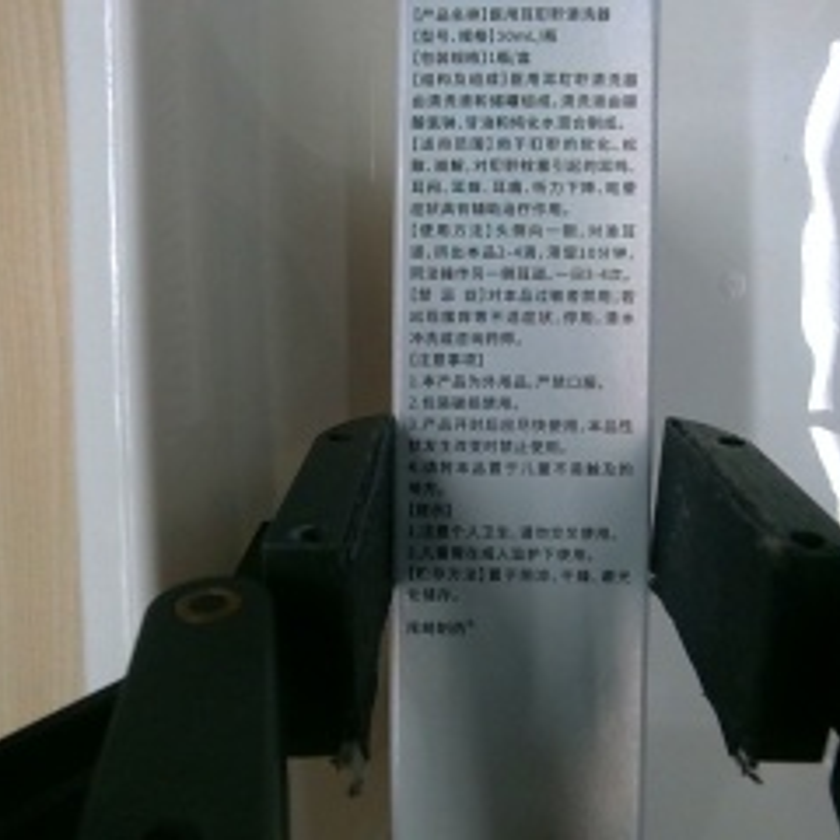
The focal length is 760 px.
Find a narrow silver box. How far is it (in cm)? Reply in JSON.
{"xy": [523, 351], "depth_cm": 9.4}
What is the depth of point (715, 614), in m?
0.081
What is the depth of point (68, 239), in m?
0.205
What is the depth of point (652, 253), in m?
0.094
